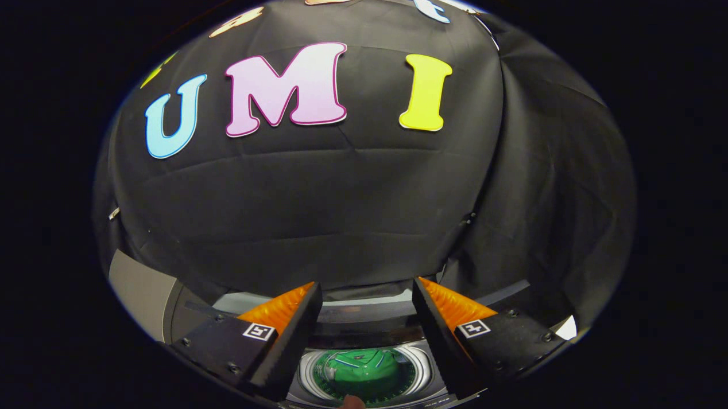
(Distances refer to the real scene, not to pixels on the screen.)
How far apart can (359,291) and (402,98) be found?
93.0 centimetres

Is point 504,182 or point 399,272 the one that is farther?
point 399,272

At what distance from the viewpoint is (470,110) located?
49.5 cm

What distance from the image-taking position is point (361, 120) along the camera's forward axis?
0.49m

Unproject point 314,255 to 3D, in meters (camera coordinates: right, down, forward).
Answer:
(-0.195, 0.227, 0.693)

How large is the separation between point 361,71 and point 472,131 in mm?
429

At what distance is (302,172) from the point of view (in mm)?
534

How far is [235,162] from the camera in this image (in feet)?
1.54

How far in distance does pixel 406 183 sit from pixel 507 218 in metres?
0.43

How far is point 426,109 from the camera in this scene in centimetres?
48.9

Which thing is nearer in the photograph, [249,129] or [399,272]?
[249,129]

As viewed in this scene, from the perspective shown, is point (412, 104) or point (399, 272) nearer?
point (412, 104)

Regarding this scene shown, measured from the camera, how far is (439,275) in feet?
2.96

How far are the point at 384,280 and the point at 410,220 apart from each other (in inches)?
15.65

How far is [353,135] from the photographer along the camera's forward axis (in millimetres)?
505

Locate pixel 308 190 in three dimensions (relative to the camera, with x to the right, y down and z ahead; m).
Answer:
(-0.172, -0.052, 0.566)

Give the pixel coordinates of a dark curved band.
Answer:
(363, 316)

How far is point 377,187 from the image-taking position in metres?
0.60
